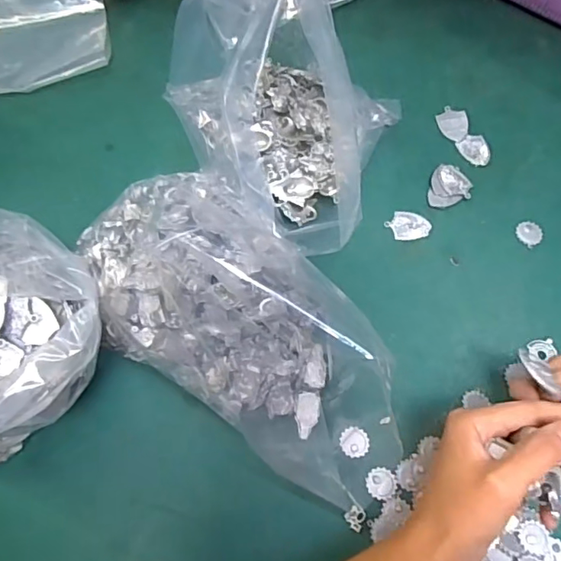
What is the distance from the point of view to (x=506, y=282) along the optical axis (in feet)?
1.440

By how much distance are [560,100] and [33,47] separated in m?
0.503

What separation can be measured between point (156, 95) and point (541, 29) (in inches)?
15.16

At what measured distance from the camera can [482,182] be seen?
0.468 m

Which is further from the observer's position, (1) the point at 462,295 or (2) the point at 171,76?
(2) the point at 171,76

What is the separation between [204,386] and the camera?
0.337 meters

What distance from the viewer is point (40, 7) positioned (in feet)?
1.626

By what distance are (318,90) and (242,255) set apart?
0.639ft

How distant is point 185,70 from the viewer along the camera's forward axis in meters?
0.490

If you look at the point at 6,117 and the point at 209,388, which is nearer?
the point at 209,388

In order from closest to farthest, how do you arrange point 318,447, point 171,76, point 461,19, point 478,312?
point 318,447 → point 478,312 → point 171,76 → point 461,19

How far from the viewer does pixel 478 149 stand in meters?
0.480

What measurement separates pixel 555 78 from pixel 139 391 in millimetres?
477

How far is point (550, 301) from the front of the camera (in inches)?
17.20

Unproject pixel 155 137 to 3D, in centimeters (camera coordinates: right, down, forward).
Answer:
(-11.5, -13.1, 47.0)

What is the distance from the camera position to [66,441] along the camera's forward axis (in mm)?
367

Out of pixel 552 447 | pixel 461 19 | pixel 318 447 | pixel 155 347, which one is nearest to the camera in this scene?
pixel 552 447

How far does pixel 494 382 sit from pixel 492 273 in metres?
0.089

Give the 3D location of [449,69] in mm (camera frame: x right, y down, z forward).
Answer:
(158, -200, 511)

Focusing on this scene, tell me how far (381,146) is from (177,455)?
1.033 feet

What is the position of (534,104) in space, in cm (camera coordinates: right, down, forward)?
(23.4, -16.4, 50.7)

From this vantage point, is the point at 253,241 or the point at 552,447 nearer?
the point at 552,447

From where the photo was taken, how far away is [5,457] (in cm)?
35.4
